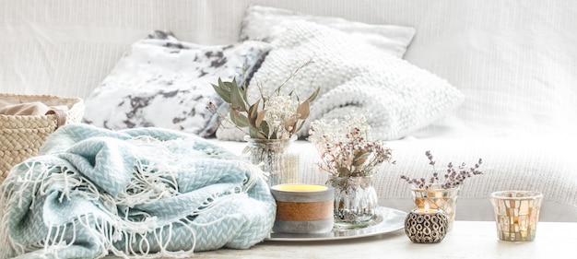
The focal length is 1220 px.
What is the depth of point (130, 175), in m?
1.737
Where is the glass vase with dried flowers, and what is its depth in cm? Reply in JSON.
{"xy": [267, 125], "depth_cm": 190.7}
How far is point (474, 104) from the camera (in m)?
2.977
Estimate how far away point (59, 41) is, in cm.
325.7
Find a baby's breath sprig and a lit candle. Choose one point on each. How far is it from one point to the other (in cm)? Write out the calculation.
Baby's breath sprig: pixel (347, 147), depth ≈ 185.4 cm
Lit candle: pixel (303, 208), depth ≈ 180.1 cm
Offset in the image plane ≈ 11.3 cm
Depth offset = 185.4 - 180.1 = 5.3 cm
Total distance = √(offset in the image plane² + depth offset²) = √(11.3² + 5.3²) = 12.5 cm
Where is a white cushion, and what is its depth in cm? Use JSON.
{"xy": [355, 29], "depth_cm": 311.1}
